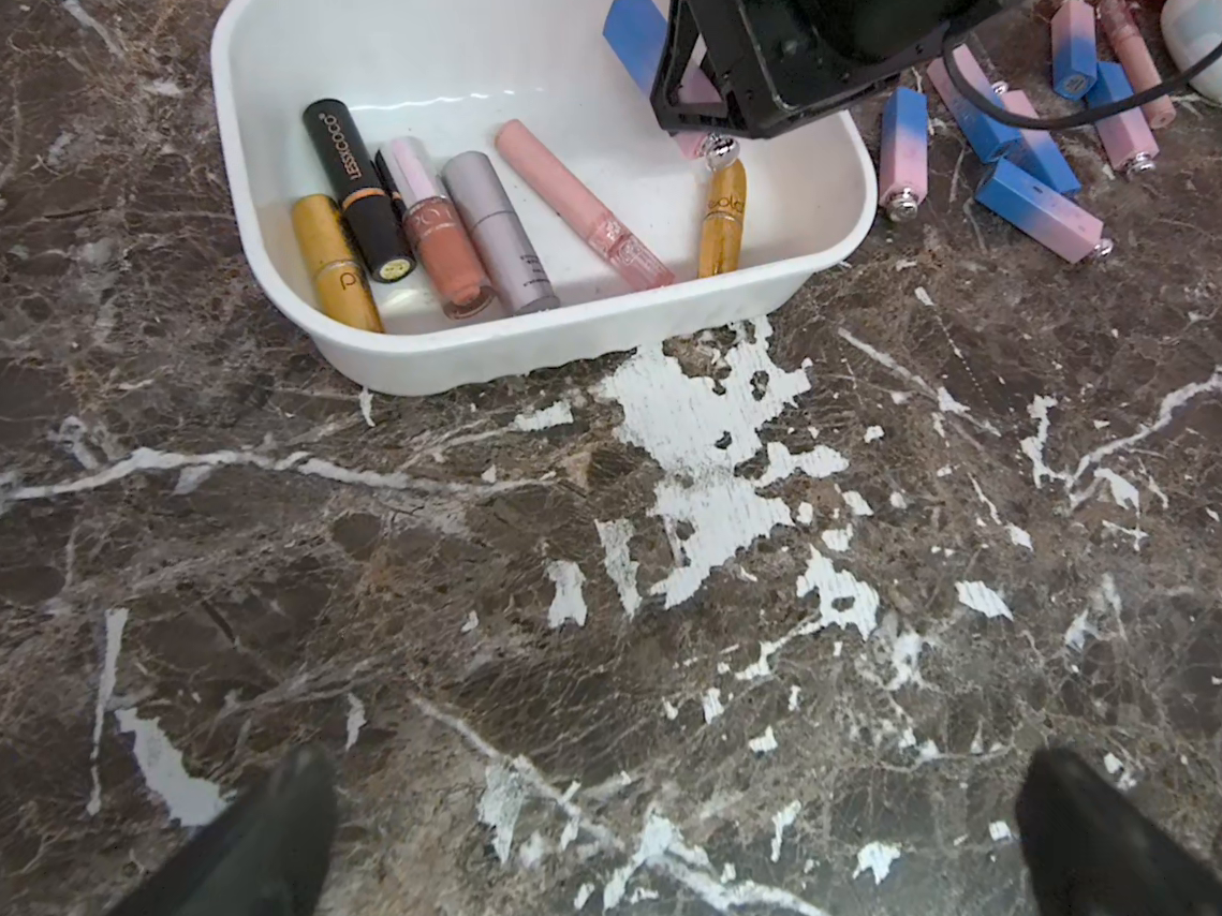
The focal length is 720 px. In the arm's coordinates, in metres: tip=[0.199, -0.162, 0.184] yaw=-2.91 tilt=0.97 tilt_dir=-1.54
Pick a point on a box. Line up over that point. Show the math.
Box: at (453, 358)
Going straight down, the gripper lands at: (538, 772)
Gap right in the picture ≈ -0.044 m
Gap up in the picture ≈ 0.116 m
Picture right, in the arm's axes = (cos(yaw), sin(yaw)) = (cos(-2.91), sin(-2.91)) = (-0.973, -0.230)
Picture up, in the arm's axes = (-sin(yaw), cos(yaw)) = (0.230, -0.973)
Move = gap right * picture right + gap up * picture up = -0.044 * (-0.973, -0.230) + 0.116 * (0.230, -0.973) = (0.069, -0.103) m
Target = tip + move = (0.199, -0.162) + (0.069, -0.103) = (0.268, -0.265) m
Length of the move = sqrt(0.069^2 + (-0.103)^2) = 0.124 m
Lined up already (within 0.02 m)? 0.124 >= 0.02, so no
